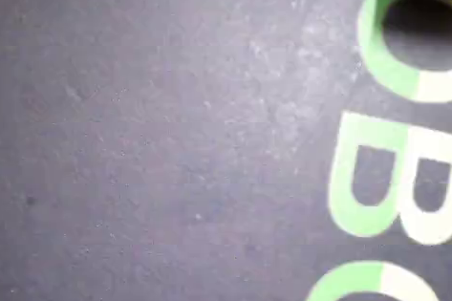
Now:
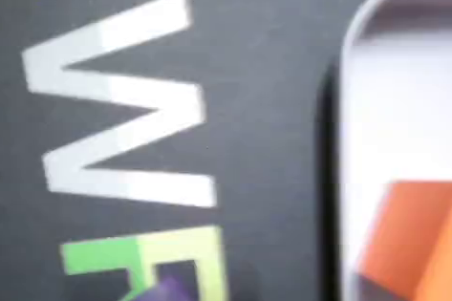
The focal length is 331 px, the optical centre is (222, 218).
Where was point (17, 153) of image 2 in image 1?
out of view
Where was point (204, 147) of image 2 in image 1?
out of view
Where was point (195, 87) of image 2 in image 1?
out of view
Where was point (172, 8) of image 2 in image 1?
out of view
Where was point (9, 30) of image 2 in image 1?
out of view
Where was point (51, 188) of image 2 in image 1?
out of view
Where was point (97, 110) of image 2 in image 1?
out of view
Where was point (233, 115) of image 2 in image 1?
out of view
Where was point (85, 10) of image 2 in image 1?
out of view
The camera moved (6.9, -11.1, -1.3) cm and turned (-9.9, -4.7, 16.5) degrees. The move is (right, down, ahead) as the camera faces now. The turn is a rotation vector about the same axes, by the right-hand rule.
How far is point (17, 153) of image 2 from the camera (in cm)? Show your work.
Match in image 1: out of view, so can't triangulate
Estimated depth ≈ 9.4 cm
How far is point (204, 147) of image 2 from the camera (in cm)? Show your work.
Match in image 1: out of view, so can't triangulate
Estimated depth ≈ 9.4 cm
